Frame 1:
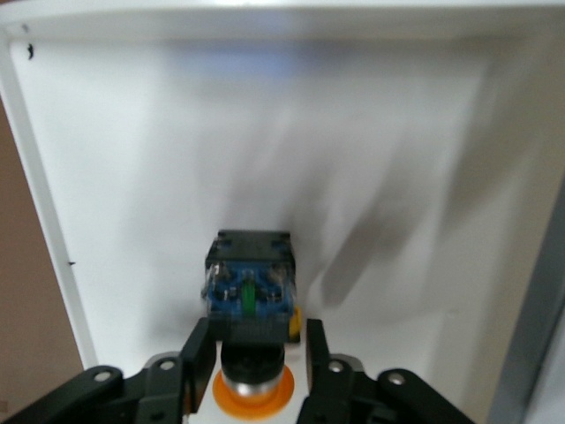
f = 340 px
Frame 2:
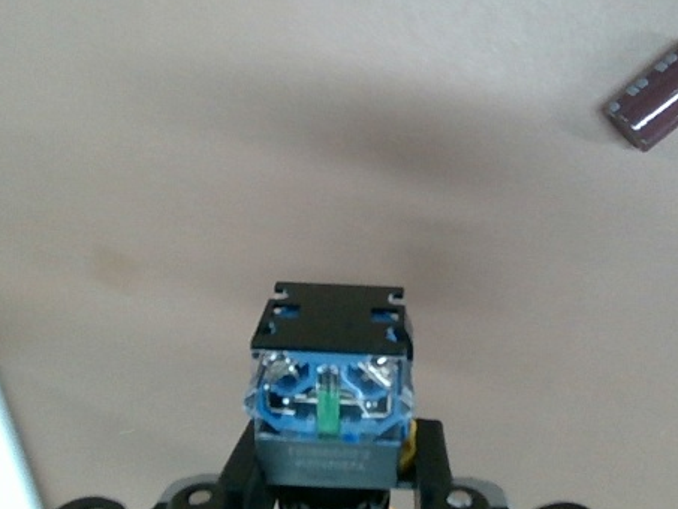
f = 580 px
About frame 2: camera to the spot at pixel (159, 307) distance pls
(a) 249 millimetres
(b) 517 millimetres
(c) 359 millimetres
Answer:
c
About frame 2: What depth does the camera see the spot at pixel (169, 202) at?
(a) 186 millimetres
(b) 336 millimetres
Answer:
b
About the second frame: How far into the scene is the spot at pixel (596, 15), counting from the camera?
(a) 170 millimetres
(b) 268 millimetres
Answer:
b
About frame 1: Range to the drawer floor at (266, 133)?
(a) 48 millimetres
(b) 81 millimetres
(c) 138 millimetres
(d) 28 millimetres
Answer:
c
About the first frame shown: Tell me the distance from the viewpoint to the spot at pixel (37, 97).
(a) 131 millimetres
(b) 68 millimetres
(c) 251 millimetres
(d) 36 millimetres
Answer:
a
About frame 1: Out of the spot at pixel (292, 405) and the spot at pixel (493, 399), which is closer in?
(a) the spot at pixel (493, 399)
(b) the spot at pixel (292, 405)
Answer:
a
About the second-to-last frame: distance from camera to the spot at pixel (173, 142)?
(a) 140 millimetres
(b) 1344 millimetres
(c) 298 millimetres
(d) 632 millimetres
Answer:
a
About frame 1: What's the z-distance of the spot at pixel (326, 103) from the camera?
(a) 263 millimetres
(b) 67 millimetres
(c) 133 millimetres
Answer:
c
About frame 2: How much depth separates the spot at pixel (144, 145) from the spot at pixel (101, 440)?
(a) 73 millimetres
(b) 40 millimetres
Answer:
a
